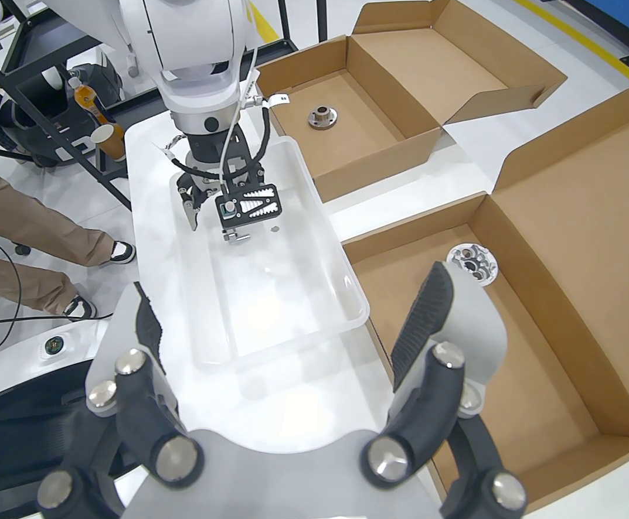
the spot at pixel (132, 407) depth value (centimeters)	6.6
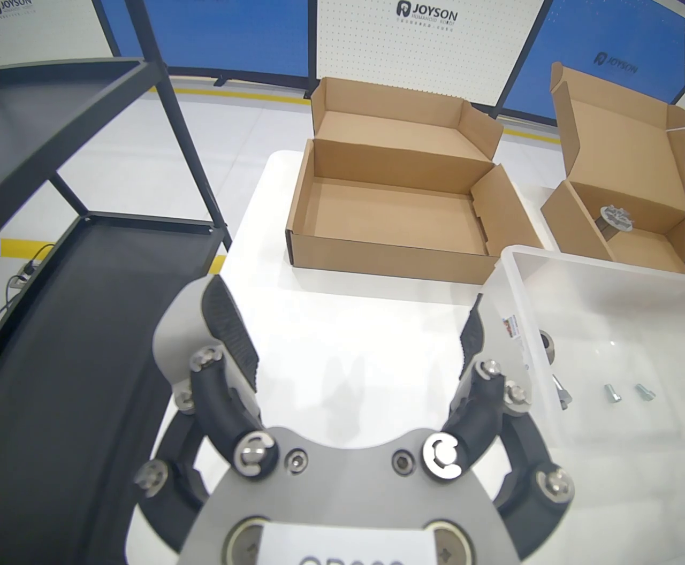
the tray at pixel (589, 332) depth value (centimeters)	33.3
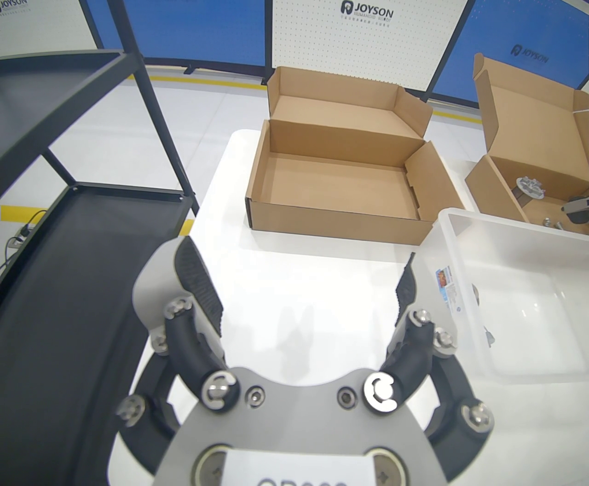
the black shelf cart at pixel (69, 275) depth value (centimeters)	46.6
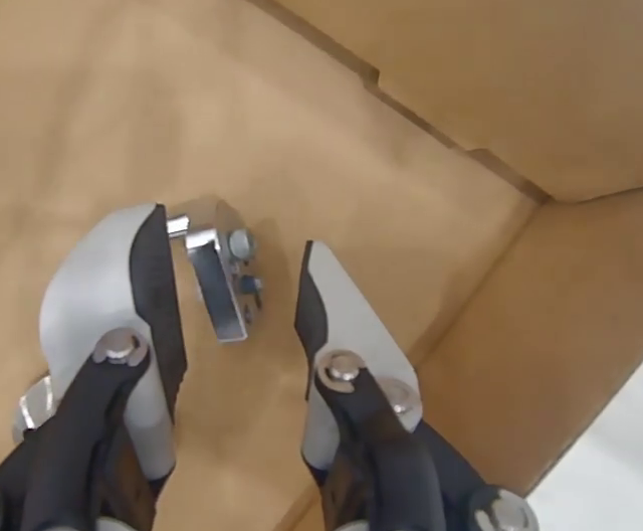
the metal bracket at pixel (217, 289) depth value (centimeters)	13.4
